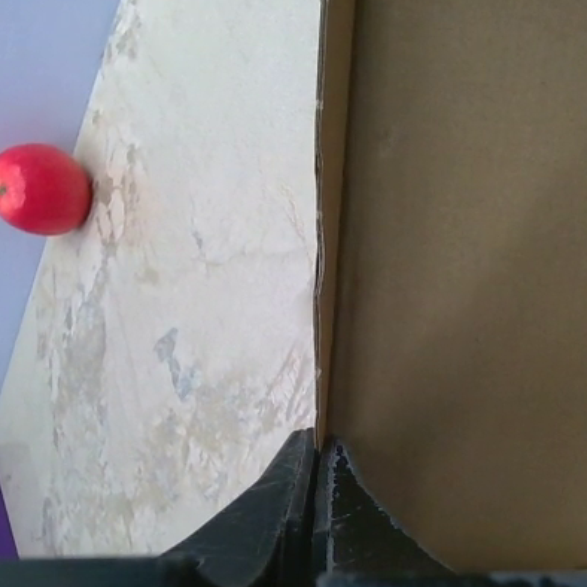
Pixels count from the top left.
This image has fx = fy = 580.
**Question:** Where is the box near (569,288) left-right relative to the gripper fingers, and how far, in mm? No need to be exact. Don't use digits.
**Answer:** Right by sixty-six millimetres

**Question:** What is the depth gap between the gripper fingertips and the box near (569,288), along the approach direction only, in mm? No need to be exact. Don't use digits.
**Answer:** Thirty-four millimetres

